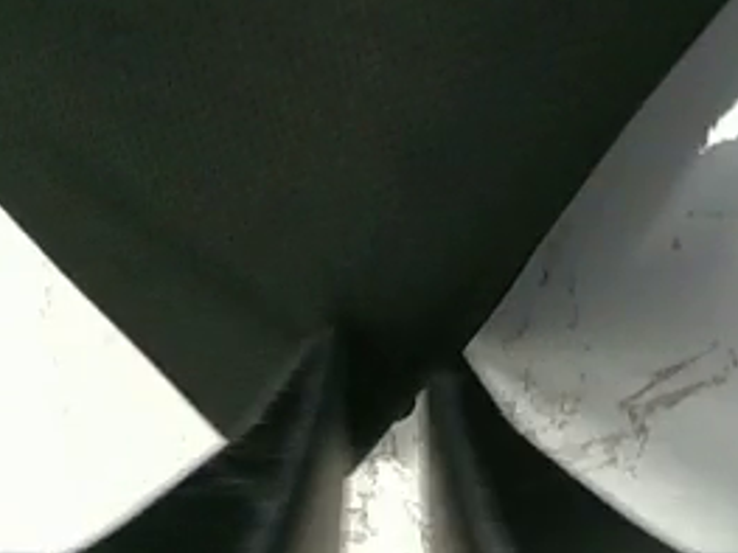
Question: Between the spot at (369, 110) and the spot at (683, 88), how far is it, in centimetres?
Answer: 4.3 centimetres

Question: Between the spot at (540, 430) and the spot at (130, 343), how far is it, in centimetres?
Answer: 9.4 centimetres

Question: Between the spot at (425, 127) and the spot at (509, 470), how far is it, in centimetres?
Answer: 5.7 centimetres

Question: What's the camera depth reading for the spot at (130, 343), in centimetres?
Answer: 21.6 centimetres

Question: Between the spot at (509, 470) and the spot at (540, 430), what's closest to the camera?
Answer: the spot at (509, 470)

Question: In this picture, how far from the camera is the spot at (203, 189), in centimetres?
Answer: 17.0 centimetres

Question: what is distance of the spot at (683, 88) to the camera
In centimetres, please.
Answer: 12.3 centimetres

